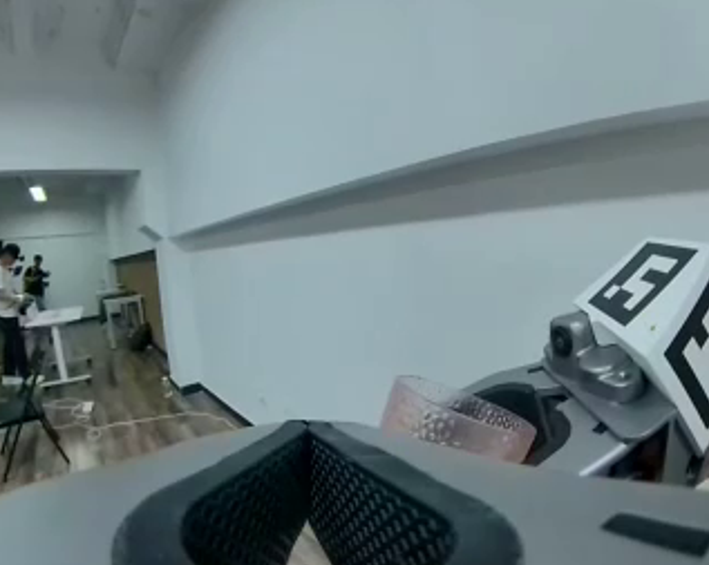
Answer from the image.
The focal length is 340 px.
Q: At what distance from the camera does pixel (x=104, y=331) appear?
1) 2.29 metres
2) 1.06 metres
3) 4.94 metres
A: 3)
Q: I want to know how far pixel (x=229, y=347) is from the camera.
1) 2.39 metres
2) 6.37 metres
3) 3.91 metres
A: 1)
Q: Estimate the camera's range to pixel (x=130, y=398).
1) 2.82 metres
2) 0.72 metres
3) 0.36 metres
4) 1.42 metres
A: 1)
